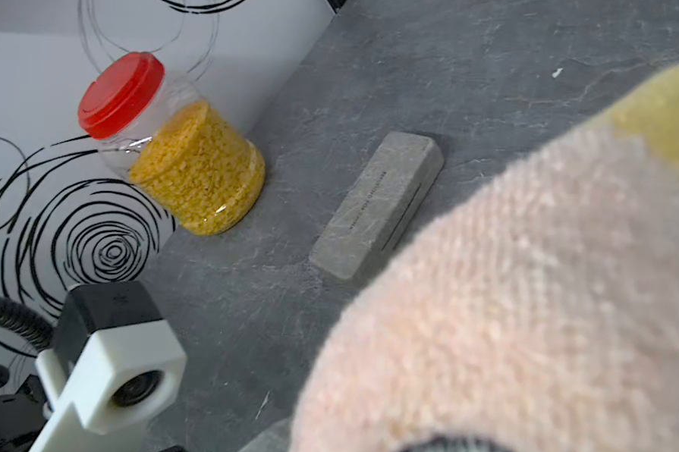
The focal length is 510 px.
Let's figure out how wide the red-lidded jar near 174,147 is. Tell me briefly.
12.3 centimeters
